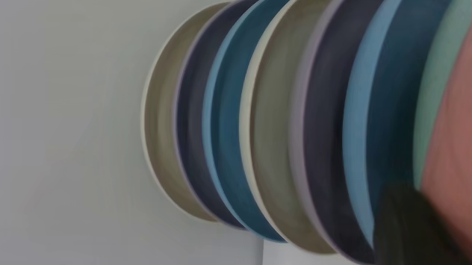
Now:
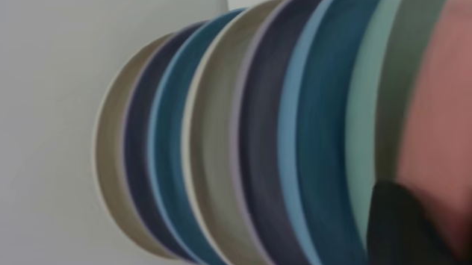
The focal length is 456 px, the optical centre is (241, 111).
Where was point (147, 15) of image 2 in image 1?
out of view
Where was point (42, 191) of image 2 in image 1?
[89, 125]
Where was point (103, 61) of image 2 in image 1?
[162, 16]
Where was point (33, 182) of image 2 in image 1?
[82, 114]
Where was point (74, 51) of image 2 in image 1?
[139, 0]
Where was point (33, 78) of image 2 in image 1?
[100, 17]
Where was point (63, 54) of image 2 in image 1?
[129, 1]
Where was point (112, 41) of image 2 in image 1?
out of view
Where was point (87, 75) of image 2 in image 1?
[146, 26]
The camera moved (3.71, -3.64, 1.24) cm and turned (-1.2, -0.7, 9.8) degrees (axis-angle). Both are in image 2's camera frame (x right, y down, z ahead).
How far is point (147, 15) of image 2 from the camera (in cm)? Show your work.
Same point in image 1: out of view, so can't triangulate
Estimated depth ~ 41.4 cm
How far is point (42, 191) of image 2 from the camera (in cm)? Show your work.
Same point in image 1: (89, 125)
Lens distortion: small
Without the rotation = (89, 125) rotated by (1.2, 0.7, -9.8) degrees = (99, 141)
Parallax in x = 99 - 42 = 57 px
Pixels from centre = 99 - 241 = -142 px
Depth = (focal length * move right - pixels from centre * move ahead) / parallax = (456 * 3.71 - (-142) * 1.24) / 57 = (1691.76 - (-176.08)) / 57 = 1867.84 / 57 = 32.8 cm
